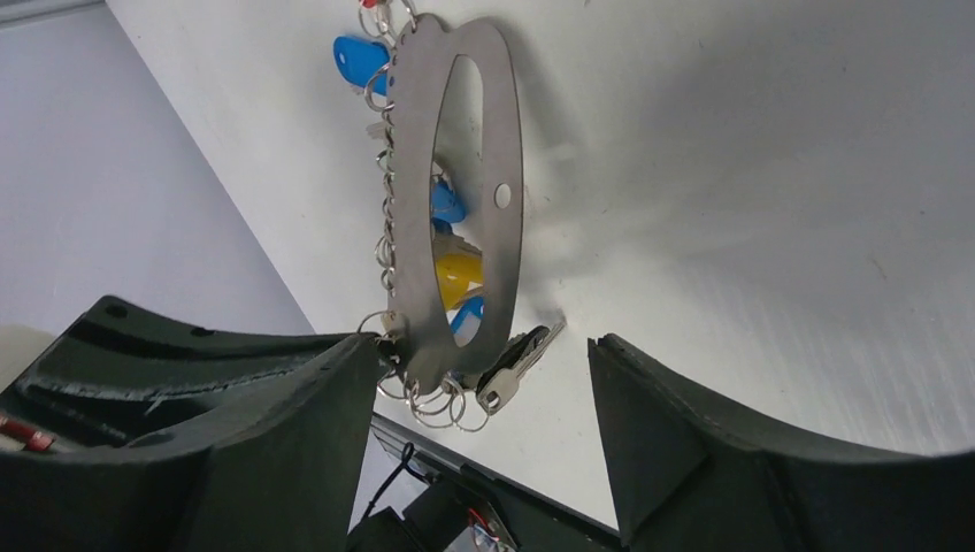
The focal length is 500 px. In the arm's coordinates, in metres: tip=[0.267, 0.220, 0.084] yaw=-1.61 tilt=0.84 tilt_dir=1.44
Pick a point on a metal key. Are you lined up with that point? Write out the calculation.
Metal key: at (499, 391)
Going straight down, the gripper lands at: (617, 242)
Error right in the image ≈ -0.004 m
Error up in the image ≈ -0.048 m
Image right, in the arm's axes = (cos(yaw), sin(yaw)) = (cos(-1.61), sin(-1.61)) = (-0.039, -0.999)
Image up, in the arm's axes = (-sin(yaw), cos(yaw)) = (0.999, -0.039)
Move = error right · image right + error up · image up = -0.004 · (-0.039, -0.999) + (-0.048) · (0.999, -0.039) = (-0.048, 0.006) m
New position = tip + move = (0.267, 0.220) + (-0.048, 0.006) = (0.219, 0.226) m
Length of the move = √((-0.048)² + 0.006²) = 0.048 m
Lined up (within 0.02 m)? 0.048 ≥ 0.02, so no
